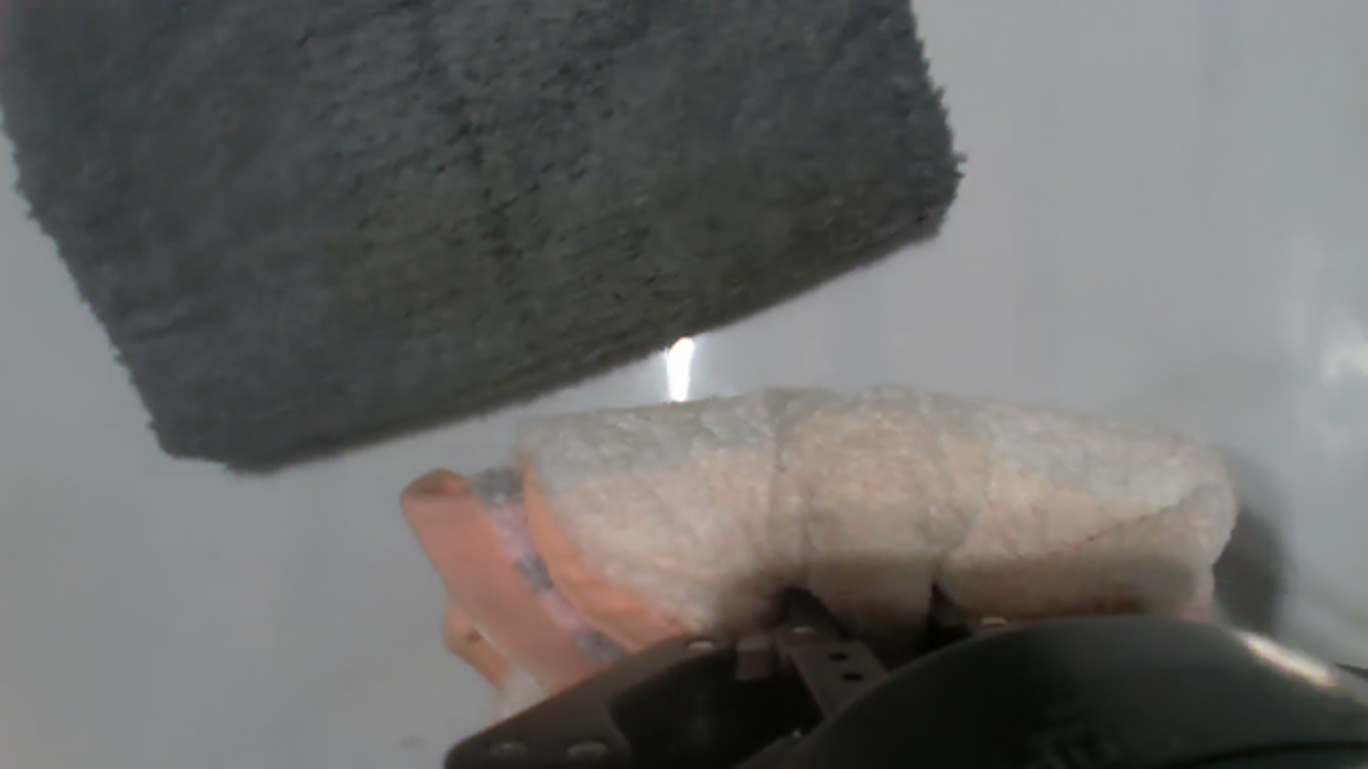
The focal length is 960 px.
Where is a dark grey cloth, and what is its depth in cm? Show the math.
Position in the image: (400, 203)
Edge pixels: (50, 233), (933, 233)
Size in the image = 933 - 50 = 883 px
True size ≈ 19.9 cm
Distance = focal length × true size / size in the image = 960 × 19.9 / 883 = 21.6 cm
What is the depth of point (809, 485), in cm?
15.6
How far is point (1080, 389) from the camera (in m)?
0.245
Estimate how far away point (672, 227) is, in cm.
21.7
